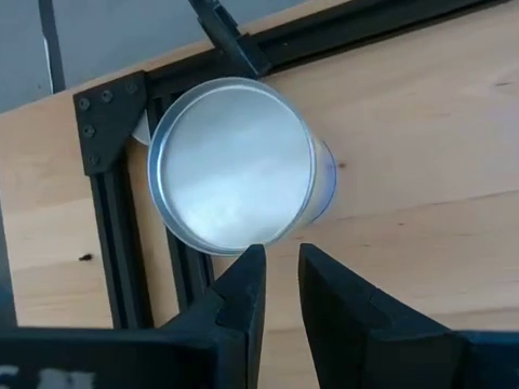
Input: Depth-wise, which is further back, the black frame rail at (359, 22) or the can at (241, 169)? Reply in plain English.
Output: In this photo, of the black frame rail at (359, 22) and the can at (241, 169), the more distant one is the black frame rail.
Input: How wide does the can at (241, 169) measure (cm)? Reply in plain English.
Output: Edge to edge, the can at (241, 169) spans 6.8 centimetres.
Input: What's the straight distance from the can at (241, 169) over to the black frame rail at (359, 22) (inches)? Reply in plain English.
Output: Going straight from the can at (241, 169) to the black frame rail at (359, 22) covers 5.1 inches.
